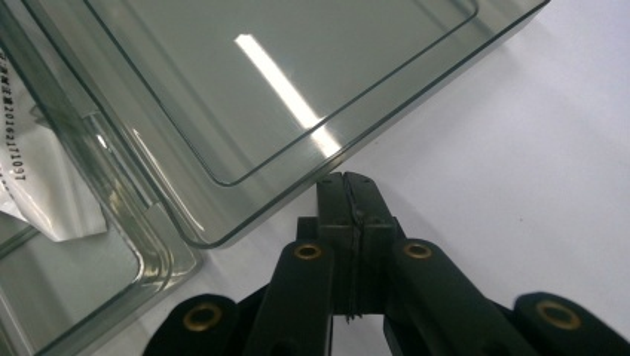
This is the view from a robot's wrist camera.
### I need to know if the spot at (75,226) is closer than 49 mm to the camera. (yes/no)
No

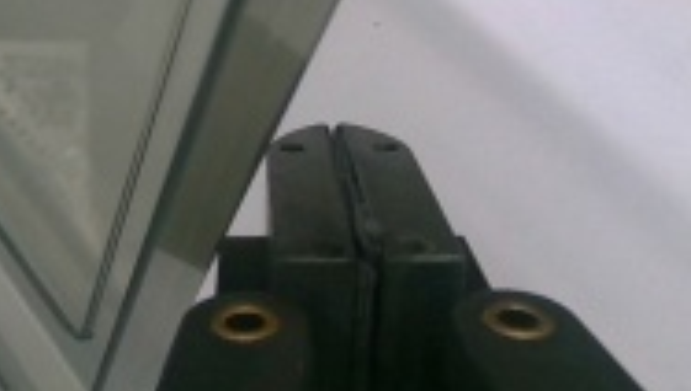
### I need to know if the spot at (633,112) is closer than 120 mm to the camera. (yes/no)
No

